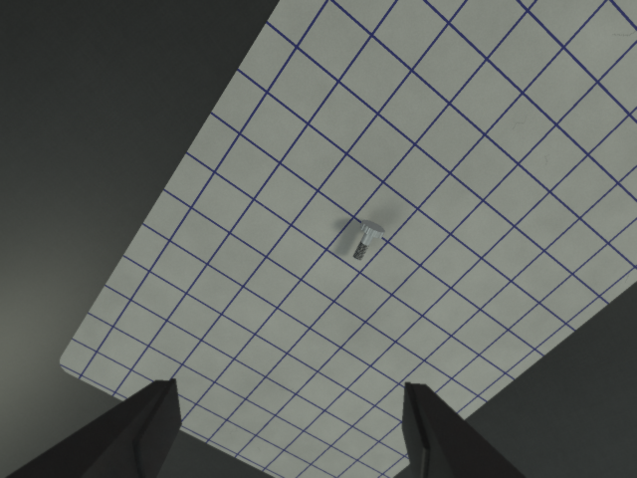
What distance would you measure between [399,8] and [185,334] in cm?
23.1

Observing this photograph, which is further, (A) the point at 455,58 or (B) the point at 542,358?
(B) the point at 542,358

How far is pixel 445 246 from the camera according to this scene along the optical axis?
0.239m

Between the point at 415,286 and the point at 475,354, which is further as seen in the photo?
the point at 475,354

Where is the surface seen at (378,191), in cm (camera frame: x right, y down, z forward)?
(3.5, -2.7, 22.5)

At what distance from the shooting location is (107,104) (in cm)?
20.9

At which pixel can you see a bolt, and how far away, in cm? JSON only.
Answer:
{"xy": [366, 238], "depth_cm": 22.6}

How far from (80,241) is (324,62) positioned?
18.0cm

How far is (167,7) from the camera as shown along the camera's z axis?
0.191 m

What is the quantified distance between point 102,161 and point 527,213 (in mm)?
245

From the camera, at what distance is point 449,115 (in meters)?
0.208

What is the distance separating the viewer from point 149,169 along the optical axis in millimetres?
223

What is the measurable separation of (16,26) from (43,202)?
0.303 feet

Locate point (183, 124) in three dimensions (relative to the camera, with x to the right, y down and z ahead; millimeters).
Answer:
(-73, -62, 213)

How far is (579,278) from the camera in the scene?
24.6 cm

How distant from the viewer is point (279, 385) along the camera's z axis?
284mm

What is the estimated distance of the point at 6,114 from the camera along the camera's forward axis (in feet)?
0.693
